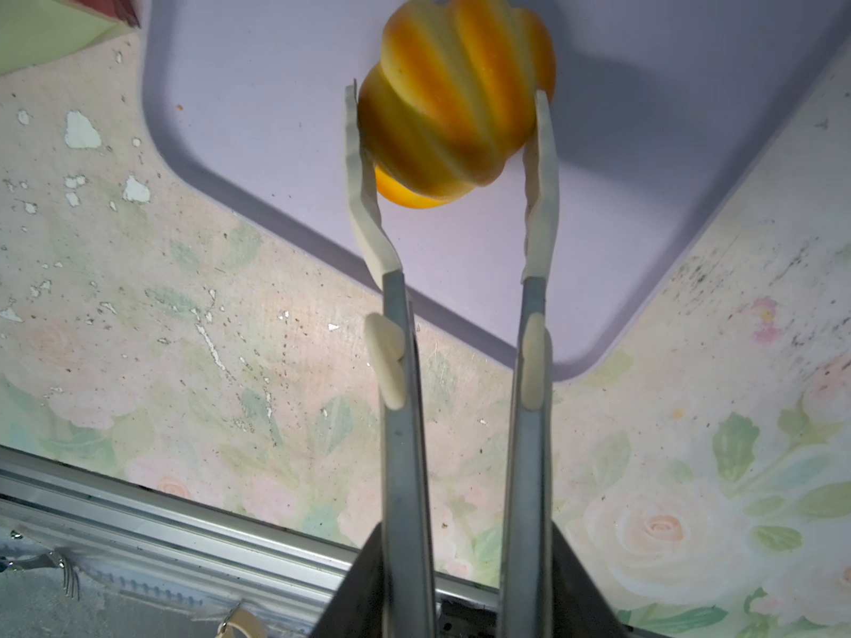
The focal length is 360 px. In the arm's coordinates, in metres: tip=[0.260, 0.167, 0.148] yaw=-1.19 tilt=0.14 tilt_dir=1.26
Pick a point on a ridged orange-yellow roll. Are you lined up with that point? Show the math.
Ridged orange-yellow roll: at (455, 121)
Where the gripper would land: (479, 342)
Offset right in the picture ≈ -0.008 m
Offset up in the picture ≈ 0.099 m
Picture right, in the arm's axes = (cos(yaw), sin(yaw)) = (cos(-1.19), sin(-1.19)) = (0.372, -0.928)
Picture up, in the arm's axes = (-sin(yaw), cos(yaw)) = (0.928, 0.372)
Move = offset right × picture right + offset up × picture up = -0.008 × (0.372, -0.928) + 0.099 × (0.928, 0.372) = (0.089, 0.044) m
Goal = tip + move = (0.260, 0.167) + (0.089, 0.044) = (0.349, 0.211) m
Length of the move = √(0.089² + 0.044²) = 0.099 m
Lined up (within 0.02 m)? 0.099 ≥ 0.02, so no
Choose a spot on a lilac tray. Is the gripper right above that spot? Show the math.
Lilac tray: at (250, 110)
Where the gripper would land: (479, 342)
Offset right in the picture ≈ -0.118 m
Offset up in the picture ≈ 0.113 m
Picture right, in the arm's axes = (cos(yaw), sin(yaw)) = (cos(-1.19), sin(-1.19)) = (0.372, -0.928)
Picture up, in the arm's axes = (-sin(yaw), cos(yaw)) = (0.928, 0.372)
Move = offset right × picture right + offset up × picture up = -0.118 × (0.372, -0.928) + 0.113 × (0.928, 0.372) = (0.061, 0.152) m
Goal = tip + move = (0.260, 0.167) + (0.061, 0.152) = (0.321, 0.319) m
Length of the move = √(0.061² + 0.152²) = 0.164 m
Lined up (within 0.02 m)? 0.164 ≥ 0.02, so no
